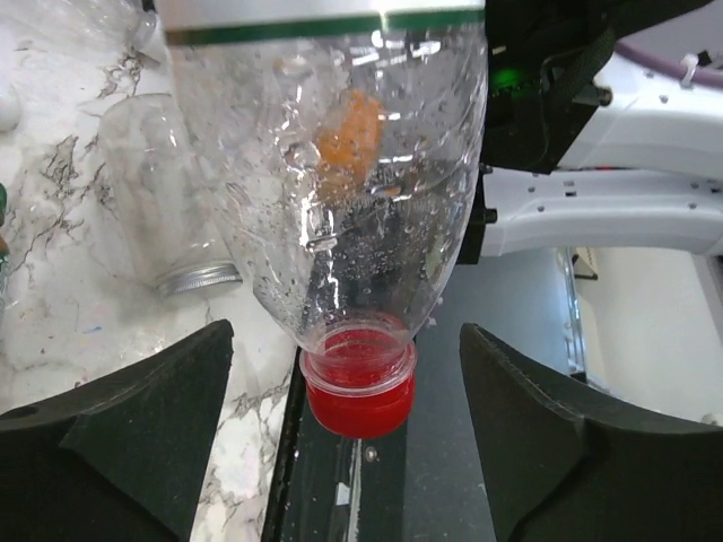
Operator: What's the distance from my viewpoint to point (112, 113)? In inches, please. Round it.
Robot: 11 inches
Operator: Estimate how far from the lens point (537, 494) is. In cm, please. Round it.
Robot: 8 centimeters
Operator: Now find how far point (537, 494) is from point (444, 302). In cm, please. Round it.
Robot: 46 centimeters
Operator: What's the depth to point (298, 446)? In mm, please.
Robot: 342 millimeters
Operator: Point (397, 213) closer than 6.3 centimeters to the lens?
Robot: no
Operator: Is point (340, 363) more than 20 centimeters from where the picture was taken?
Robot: no
